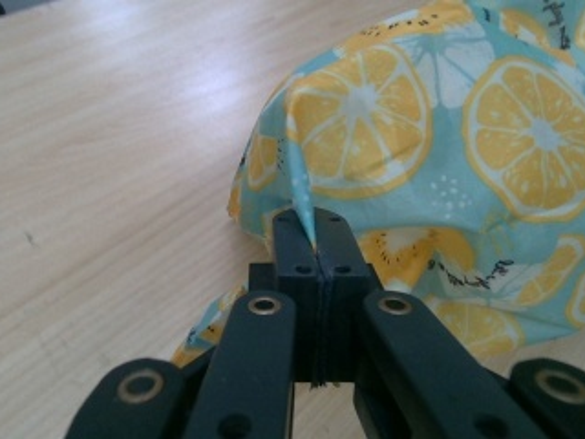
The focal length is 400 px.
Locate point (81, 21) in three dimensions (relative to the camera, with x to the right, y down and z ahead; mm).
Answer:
(-223, -210, 400)

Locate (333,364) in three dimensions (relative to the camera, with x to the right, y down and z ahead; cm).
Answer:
(0.8, 3.0, 8.4)

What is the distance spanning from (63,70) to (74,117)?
0.239 ft

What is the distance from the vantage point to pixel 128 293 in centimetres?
22.1

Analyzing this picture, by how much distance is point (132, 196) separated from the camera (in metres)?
0.264

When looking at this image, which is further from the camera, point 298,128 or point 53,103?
point 53,103

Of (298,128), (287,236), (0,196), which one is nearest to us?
(287,236)

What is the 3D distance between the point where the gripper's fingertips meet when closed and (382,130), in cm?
4.5

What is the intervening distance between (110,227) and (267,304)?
0.679 ft

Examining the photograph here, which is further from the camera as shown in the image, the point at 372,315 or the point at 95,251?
the point at 95,251

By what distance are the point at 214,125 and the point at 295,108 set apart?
0.209m

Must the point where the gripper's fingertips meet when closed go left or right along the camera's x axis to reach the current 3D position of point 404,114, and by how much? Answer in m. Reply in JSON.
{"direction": "right", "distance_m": 0.033}

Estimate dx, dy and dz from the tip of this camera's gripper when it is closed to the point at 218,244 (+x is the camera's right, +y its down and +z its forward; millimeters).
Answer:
(-49, 9, 134)

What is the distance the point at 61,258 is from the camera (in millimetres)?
230

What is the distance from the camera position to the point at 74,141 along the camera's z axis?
0.291m

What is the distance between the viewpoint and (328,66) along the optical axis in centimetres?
12.9

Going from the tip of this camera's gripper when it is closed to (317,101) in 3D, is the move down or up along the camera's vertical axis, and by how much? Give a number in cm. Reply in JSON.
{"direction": "up", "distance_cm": 4.3}

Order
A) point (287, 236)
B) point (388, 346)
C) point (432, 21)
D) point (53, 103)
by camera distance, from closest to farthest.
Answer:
point (388, 346), point (287, 236), point (432, 21), point (53, 103)

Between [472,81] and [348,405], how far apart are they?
5.99 inches

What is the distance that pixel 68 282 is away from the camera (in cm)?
22.1

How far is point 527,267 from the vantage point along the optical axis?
133mm

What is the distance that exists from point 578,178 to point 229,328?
12.4 cm

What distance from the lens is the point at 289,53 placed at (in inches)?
15.26

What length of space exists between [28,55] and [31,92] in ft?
0.201

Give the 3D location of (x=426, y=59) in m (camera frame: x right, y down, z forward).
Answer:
(0.044, -0.053, 0.135)

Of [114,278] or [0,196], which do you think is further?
[0,196]

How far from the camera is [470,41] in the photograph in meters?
0.142
